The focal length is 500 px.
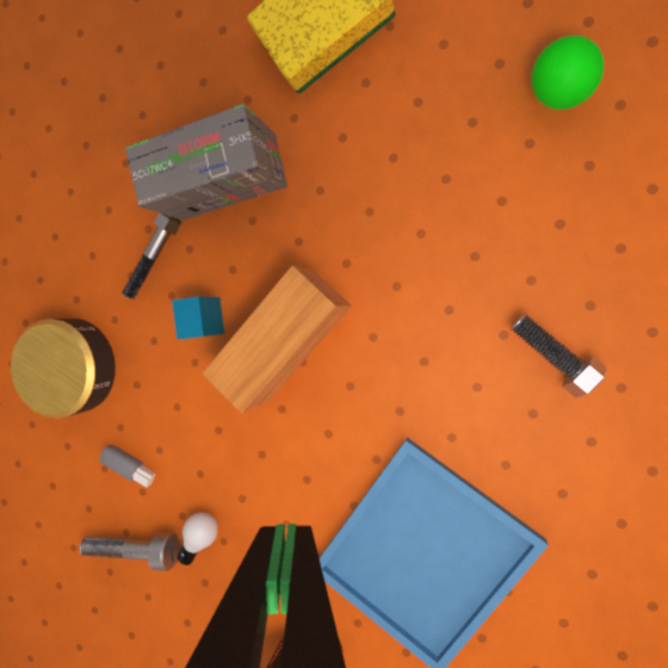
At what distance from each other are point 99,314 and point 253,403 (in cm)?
18.3

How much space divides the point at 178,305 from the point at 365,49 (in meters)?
0.24

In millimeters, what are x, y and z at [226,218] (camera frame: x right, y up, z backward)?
(-89, 95, -411)

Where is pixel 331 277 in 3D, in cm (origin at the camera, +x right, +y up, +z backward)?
(-0.2, 4.5, -39.3)

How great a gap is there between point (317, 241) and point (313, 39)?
5.59 inches

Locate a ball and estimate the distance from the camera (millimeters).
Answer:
(567, 72), 307 millimeters

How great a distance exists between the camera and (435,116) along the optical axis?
36.7 cm

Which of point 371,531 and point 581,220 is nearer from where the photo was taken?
point 581,220

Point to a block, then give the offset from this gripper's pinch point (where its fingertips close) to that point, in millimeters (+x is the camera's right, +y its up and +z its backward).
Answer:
[276, 338], offset (-30, 44, -234)

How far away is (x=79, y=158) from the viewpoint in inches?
17.40

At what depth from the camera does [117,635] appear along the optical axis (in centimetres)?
46.1

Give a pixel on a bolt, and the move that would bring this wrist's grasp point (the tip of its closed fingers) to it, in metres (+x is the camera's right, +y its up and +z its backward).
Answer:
(561,358), offset (0.165, 0.030, -0.224)

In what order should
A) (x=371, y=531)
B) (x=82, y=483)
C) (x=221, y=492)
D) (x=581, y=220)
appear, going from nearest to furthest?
(x=581, y=220) < (x=371, y=531) < (x=221, y=492) < (x=82, y=483)

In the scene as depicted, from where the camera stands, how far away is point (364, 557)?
396 millimetres

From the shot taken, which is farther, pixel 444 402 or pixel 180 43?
pixel 180 43

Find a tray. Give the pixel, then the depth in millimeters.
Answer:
[428,555], 383 millimeters

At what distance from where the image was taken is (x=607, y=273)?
0.34 meters

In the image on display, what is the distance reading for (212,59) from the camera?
0.41 metres

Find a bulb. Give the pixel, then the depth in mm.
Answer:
(197, 536), 403 mm

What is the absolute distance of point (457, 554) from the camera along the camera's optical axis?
1.240 ft

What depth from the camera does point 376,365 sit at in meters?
0.39

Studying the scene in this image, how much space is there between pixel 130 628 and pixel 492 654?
1.038ft

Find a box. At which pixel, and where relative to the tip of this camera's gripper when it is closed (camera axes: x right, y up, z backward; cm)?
[206, 165], offset (-7.7, 16.3, -23.0)
